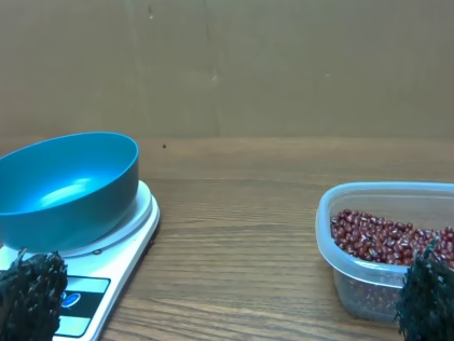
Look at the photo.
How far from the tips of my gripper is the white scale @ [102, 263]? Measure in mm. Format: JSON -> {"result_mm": 287}
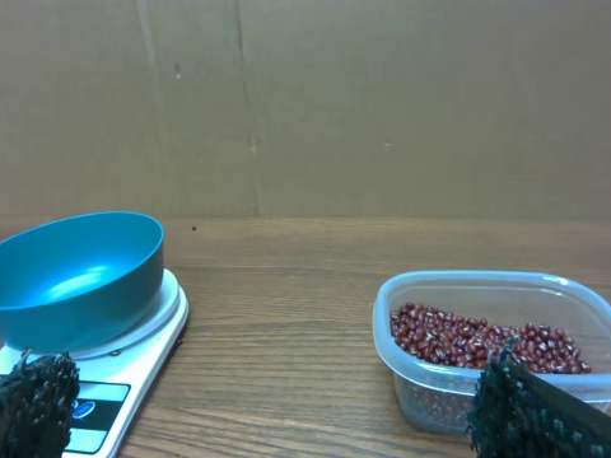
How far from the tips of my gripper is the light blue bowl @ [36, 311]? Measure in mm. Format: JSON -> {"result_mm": 260}
